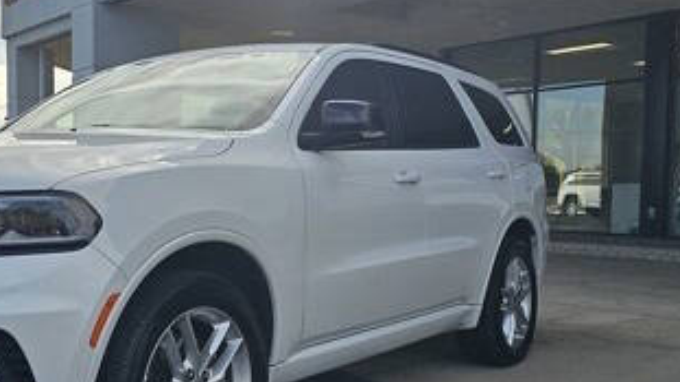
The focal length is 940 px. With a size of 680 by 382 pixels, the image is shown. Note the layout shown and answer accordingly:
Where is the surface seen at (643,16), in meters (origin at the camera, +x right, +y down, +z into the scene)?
(4.85, -2.79, 15.81)

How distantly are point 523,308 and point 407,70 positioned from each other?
194 cm

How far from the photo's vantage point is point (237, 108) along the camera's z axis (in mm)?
4068

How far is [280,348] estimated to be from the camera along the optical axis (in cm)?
380

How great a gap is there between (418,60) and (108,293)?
2.94 metres

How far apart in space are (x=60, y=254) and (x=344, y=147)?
1.61m

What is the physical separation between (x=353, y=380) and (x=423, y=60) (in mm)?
1911

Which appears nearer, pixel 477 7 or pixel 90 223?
pixel 90 223

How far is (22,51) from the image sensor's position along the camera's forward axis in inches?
764

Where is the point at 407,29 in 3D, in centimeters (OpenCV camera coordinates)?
(120, -293, 1745)

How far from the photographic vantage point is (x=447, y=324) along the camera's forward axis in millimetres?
5280

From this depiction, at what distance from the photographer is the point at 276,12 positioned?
52.3ft

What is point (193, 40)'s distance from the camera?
18152mm

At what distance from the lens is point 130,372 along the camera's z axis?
2.97 meters

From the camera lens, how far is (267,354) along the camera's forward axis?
373 cm

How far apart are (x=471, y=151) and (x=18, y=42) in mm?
15845

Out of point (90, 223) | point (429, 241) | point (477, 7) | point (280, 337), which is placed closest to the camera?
point (90, 223)

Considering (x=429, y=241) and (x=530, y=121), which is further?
(x=530, y=121)

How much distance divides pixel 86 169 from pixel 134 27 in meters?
13.6

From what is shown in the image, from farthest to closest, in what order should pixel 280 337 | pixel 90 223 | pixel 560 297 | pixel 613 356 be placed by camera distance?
1. pixel 560 297
2. pixel 613 356
3. pixel 280 337
4. pixel 90 223

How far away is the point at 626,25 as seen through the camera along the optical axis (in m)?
16.1

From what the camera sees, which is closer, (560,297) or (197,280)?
(197,280)

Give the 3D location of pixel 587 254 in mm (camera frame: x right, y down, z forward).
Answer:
(4022, 1054, 15815)
